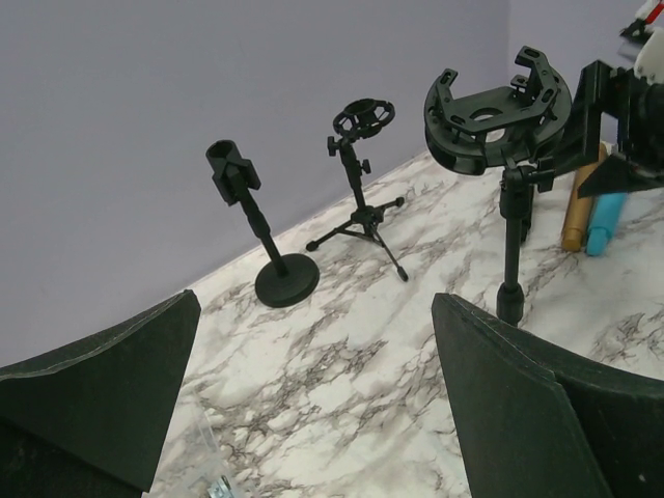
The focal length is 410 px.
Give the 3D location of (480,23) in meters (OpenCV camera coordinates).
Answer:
(0.284, -0.448, 0.781)

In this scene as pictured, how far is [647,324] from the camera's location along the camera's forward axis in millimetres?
468

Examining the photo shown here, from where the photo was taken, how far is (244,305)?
0.666m

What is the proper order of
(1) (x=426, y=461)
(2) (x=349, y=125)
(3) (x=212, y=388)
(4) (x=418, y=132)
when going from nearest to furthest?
1. (1) (x=426, y=461)
2. (3) (x=212, y=388)
3. (2) (x=349, y=125)
4. (4) (x=418, y=132)

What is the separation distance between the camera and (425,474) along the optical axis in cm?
41.5

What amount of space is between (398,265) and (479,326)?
514 millimetres

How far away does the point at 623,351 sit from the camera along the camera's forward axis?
1.487ft

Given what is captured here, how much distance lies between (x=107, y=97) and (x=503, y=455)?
0.625 meters

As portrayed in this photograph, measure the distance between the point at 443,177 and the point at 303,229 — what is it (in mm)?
285

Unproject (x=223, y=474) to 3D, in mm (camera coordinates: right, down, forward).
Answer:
(-130, 257, 470)

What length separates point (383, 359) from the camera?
1.726 ft

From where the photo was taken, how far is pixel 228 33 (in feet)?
1.894

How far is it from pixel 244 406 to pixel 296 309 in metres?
0.161

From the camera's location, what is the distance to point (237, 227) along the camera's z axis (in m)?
0.740

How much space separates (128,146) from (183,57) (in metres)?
0.150

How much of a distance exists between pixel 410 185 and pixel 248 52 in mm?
371

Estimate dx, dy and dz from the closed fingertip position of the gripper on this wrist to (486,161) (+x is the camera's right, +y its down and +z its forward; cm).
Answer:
(11.9, -8.8, 15.2)

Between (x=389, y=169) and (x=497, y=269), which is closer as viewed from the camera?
(x=497, y=269)

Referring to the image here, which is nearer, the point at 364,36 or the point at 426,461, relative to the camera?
the point at 426,461

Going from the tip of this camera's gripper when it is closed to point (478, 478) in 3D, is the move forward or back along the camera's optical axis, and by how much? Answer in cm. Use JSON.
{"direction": "back", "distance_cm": 4.5}

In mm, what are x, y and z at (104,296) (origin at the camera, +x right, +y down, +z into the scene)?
(-388, 71, 679)

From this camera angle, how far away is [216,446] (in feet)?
1.634

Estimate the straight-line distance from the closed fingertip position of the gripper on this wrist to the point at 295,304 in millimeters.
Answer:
496

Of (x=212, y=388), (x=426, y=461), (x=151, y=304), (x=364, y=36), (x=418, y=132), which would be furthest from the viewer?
(x=418, y=132)

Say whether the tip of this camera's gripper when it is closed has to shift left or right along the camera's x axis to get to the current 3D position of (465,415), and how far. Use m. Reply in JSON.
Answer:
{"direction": "right", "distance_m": 0.043}

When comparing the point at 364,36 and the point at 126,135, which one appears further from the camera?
the point at 364,36

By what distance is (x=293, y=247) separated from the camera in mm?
744
